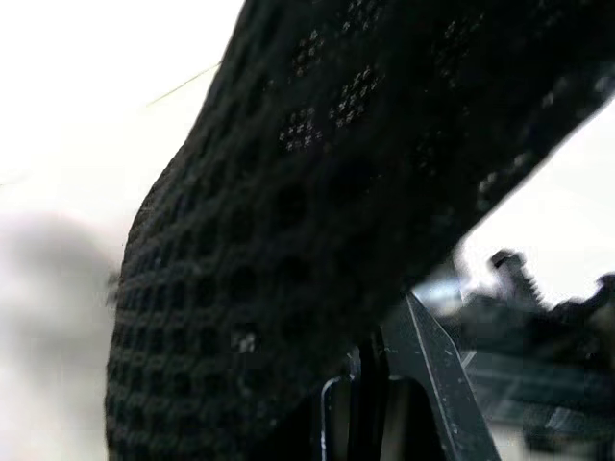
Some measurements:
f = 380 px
Operator: I'd like to know the distance between the spot at [81, 253] and the spot at [554, 316]. Use centimetres. Leave out the unit.
Robot: 16.8
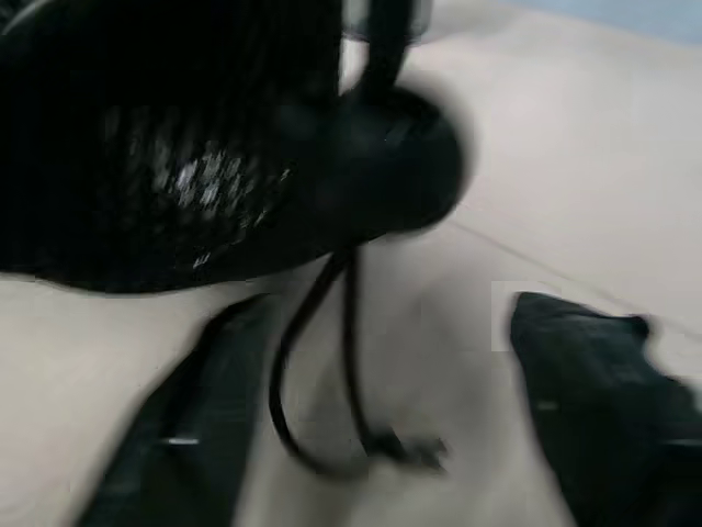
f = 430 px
Operator: I'd like to know the distance between the spot at [541, 426] and the spot at [533, 348]. Use centimetres. Leave out the unit.
Robot: 1.4
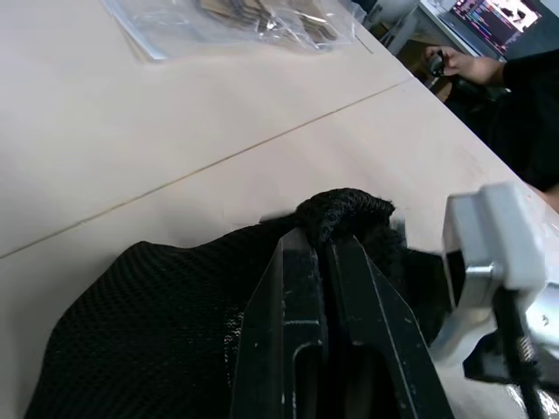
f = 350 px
Operator: I'd like to know the distance between the spot at [533, 99] and the spot at [112, 14]. Use centimetres. Leave out the unit.
Robot: 99.3
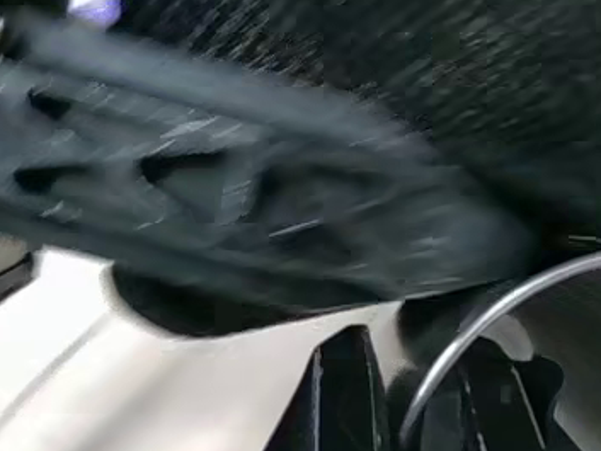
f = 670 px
Operator: I'd like to know the distance between the spot at [460, 448] and the spot at [400, 94]. Use centimetres. Leave out the unit.
Robot: 4.0
